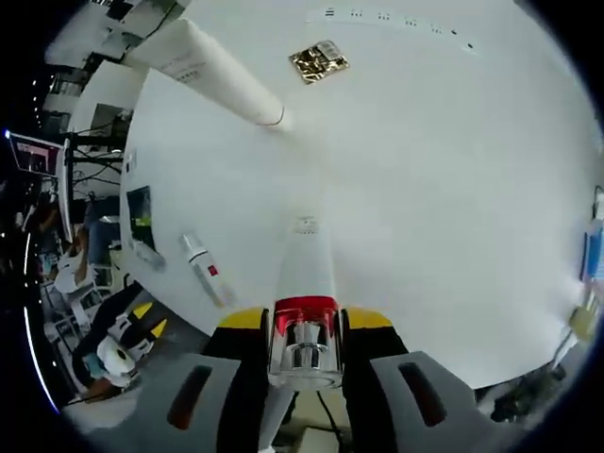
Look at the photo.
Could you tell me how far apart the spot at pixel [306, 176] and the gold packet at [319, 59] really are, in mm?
About 161 millimetres, straight-line.

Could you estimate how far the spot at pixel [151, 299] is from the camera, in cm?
Depth: 35.5 centimetres.

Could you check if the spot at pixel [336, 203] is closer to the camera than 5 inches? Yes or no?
no

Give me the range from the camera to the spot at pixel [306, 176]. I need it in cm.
It's roughly 22.0 centimetres from the lens.

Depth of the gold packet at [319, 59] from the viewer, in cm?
Approximately 19.3 centimetres.

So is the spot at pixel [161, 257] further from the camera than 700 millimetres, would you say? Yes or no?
no

